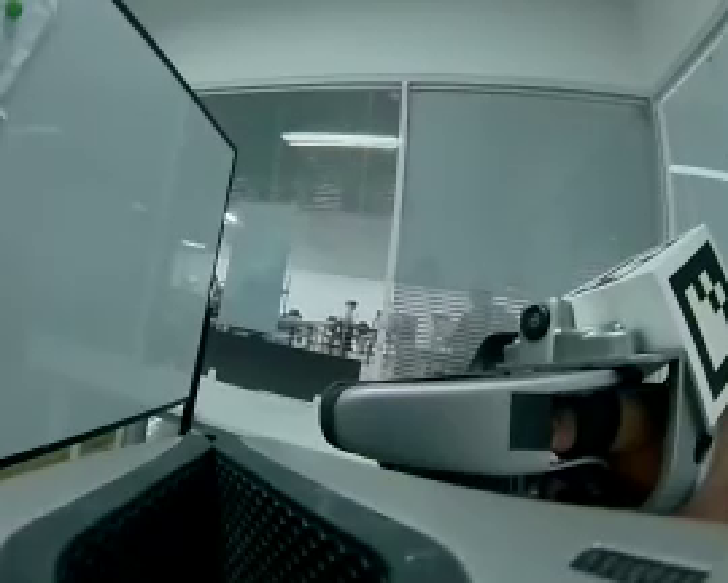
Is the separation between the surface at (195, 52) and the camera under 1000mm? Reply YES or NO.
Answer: NO.
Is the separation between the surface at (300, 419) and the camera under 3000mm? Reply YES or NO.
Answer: YES.
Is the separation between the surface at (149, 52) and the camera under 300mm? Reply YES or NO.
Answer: NO.
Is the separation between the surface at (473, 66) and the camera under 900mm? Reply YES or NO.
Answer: NO.
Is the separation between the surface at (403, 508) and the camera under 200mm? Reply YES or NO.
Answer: YES.
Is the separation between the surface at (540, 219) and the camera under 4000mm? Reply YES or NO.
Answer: YES.
